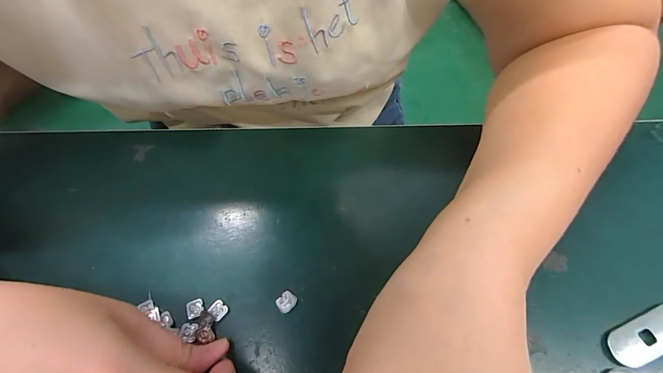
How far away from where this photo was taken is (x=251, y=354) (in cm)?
19.3

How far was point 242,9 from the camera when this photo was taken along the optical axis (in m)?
0.203

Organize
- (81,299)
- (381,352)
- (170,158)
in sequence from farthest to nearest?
(170,158) > (81,299) > (381,352)

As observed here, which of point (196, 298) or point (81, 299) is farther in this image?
point (196, 298)

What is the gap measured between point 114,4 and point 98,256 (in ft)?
0.523

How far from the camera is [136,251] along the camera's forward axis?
23.0cm

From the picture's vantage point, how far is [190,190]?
0.838 feet

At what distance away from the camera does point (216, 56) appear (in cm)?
22.6

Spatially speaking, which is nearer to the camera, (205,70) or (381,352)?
(381,352)

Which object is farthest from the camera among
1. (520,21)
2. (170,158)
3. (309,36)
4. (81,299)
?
(170,158)

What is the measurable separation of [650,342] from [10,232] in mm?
399

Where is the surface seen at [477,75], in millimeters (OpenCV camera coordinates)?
(488, -373, 1115)

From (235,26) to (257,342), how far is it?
19.3 cm

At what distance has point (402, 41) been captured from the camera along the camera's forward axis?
0.803 feet

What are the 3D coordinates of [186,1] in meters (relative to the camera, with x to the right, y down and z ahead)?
(-0.085, -0.109, 0.196)

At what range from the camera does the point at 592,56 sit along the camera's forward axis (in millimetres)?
184

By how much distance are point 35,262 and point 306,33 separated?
23.3 centimetres

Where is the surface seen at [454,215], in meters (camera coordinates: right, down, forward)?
(0.045, 0.011, 0.121)

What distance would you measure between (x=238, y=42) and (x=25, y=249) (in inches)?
7.82

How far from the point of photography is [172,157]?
0.854ft

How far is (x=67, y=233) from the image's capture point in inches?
9.25

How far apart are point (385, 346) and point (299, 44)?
0.577 feet

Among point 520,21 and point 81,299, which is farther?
point 520,21
